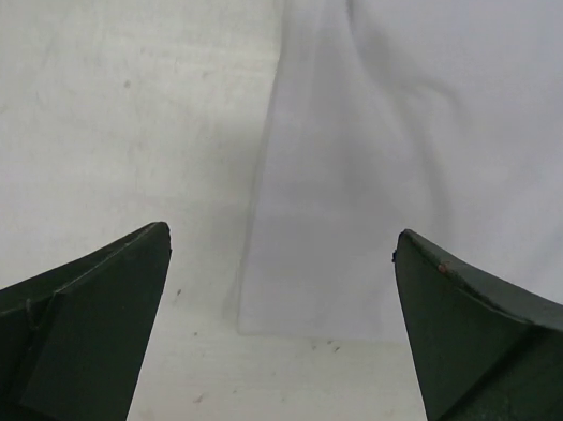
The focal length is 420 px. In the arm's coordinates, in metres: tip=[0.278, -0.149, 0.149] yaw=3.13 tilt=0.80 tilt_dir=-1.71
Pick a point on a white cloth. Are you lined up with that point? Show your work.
White cloth: at (458, 101)
Where the gripper would land if it went straight down: (263, 196)
Error right in the picture ≈ 0.124 m
Error up in the picture ≈ 0.062 m
Picture right, in the arm's axes = (cos(yaw), sin(yaw)) = (cos(3.13), sin(3.13)) = (-1.000, 0.012)
Picture up, in the arm's axes = (-sin(yaw), cos(yaw)) = (-0.012, -1.000)
Move = error right · picture right + error up · picture up = 0.124 · (-1.000, 0.012) + 0.062 · (-0.012, -1.000) = (-0.125, -0.061) m
Target = tip + move = (0.278, -0.149) + (-0.125, -0.061) = (0.153, -0.210) m
Distance to move = √((-0.125)² + (-0.061)²) = 0.139 m
Lined up (within 0.02 m)? 0.139 ≥ 0.02, so no
